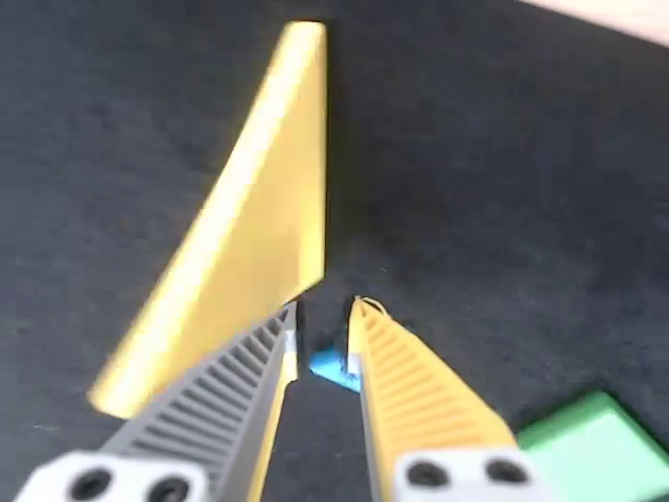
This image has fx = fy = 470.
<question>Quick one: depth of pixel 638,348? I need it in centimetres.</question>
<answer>Estimated at 13.0 centimetres.</answer>
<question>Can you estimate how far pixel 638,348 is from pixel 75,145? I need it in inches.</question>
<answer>~6.8 inches</answer>
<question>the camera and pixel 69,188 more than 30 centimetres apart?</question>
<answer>no</answer>
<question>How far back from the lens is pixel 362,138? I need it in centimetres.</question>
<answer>Approximately 12.4 centimetres.</answer>
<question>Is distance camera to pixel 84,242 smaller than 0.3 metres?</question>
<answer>yes</answer>
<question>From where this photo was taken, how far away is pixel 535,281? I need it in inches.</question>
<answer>Its depth is about 5.1 inches.</answer>
